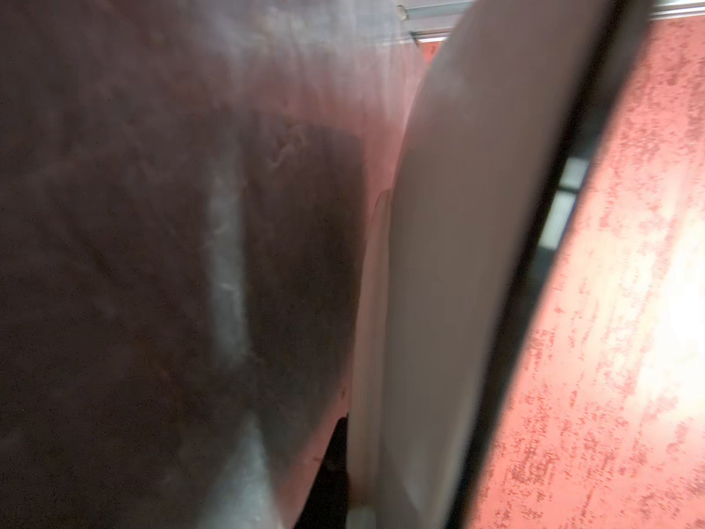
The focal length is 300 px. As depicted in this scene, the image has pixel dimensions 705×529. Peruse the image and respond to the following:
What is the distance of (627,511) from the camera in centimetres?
40.3

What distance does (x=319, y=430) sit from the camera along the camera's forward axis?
15.1 centimetres

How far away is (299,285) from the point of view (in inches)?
4.58

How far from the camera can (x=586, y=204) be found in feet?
1.045

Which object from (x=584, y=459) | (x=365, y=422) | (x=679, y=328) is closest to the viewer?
(x=365, y=422)

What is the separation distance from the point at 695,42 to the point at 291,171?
0.400 meters

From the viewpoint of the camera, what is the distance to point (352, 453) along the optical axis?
0.225 ft

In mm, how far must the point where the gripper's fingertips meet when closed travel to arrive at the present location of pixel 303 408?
46

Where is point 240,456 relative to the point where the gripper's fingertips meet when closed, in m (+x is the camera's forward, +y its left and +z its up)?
(0.000, 0.040, -0.005)

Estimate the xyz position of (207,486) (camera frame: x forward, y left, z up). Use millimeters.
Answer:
(83, 39, -56)

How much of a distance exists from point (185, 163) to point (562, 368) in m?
0.470

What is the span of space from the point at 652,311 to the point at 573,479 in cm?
26.7

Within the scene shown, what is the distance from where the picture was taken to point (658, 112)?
274 millimetres

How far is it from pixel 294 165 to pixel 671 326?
1.489ft

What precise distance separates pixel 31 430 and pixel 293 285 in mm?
71

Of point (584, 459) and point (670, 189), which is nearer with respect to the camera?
point (670, 189)

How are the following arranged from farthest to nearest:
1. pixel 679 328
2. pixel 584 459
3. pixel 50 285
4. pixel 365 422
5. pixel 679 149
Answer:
pixel 584 459 > pixel 679 328 > pixel 679 149 > pixel 365 422 > pixel 50 285

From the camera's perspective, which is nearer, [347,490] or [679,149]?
[347,490]

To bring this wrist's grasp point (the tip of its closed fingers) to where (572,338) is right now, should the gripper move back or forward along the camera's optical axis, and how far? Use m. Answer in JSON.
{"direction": "forward", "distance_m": 0.270}

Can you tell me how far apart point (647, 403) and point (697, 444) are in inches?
2.90

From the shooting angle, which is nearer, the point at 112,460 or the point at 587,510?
the point at 112,460

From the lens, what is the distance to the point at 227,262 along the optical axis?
0.265 feet

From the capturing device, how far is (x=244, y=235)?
85 mm

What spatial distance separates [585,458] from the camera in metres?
0.404

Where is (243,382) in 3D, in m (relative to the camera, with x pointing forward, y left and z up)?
(0.092, 0.032, -0.033)

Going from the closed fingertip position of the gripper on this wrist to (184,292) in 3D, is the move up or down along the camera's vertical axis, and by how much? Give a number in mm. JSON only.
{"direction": "up", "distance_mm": 44}

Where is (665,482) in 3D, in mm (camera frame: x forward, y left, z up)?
(371, -418, -272)
